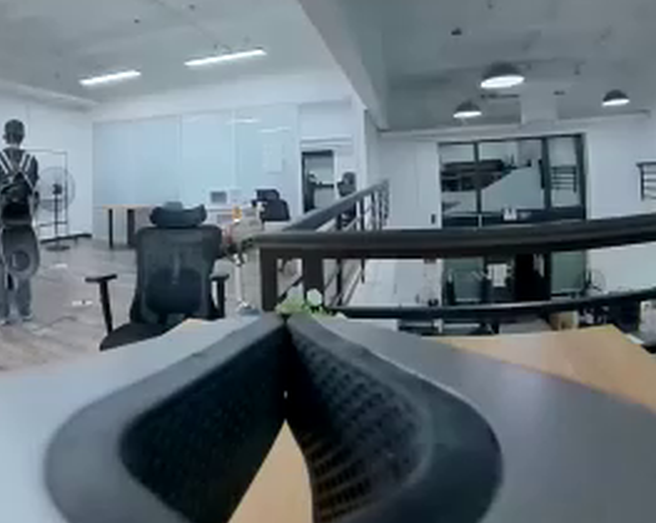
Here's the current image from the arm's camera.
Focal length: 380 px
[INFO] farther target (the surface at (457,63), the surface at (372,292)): surface at (457,63)
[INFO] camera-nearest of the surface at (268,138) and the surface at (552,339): surface at (552,339)
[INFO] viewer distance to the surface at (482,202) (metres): 6.5
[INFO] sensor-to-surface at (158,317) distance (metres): 2.0
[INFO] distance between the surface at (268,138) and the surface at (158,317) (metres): 3.9
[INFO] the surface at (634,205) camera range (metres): 6.0
